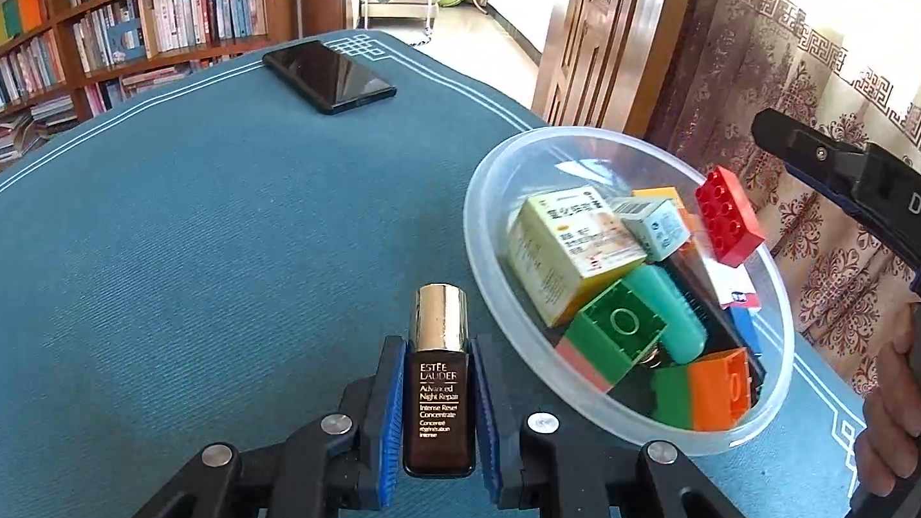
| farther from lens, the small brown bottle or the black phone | The black phone |
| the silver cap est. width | 16 mm |
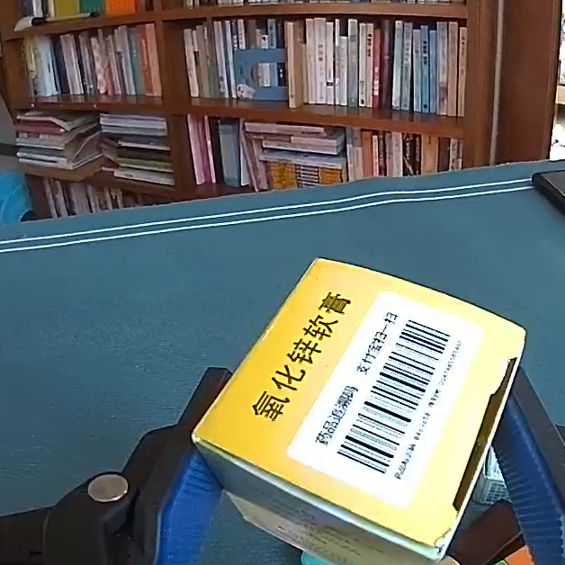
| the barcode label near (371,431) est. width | 20 mm |
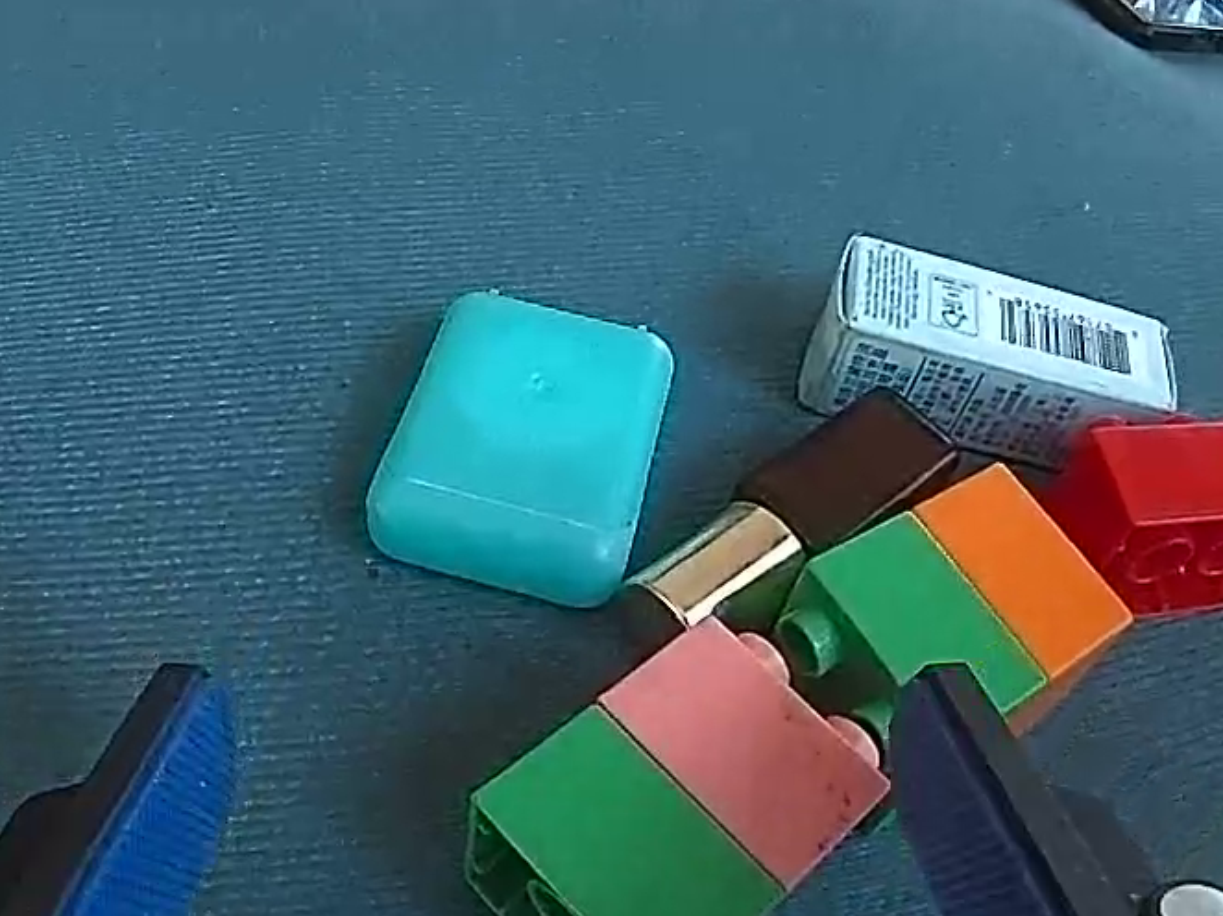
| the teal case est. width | 38 mm |
